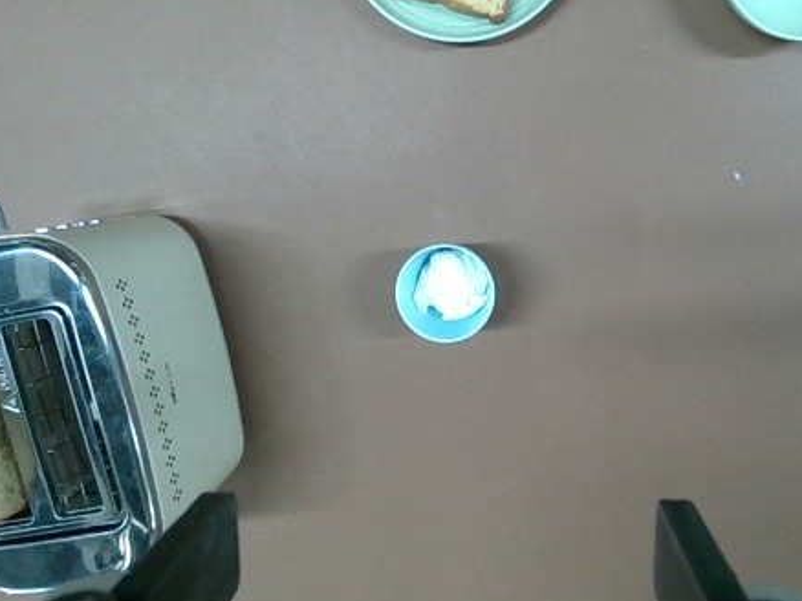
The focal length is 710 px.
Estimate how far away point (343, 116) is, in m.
0.604
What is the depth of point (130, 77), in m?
0.605
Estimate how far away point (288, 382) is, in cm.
64.5
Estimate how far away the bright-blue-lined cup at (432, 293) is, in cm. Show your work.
True size ≈ 8.1 cm
Opposite edges: (396, 293), (495, 293)
Size in the image = 495 − 396 = 99 px
Depth = focal length × true size / size in the image = 710 × 8.1 / 99 = 58.1 cm
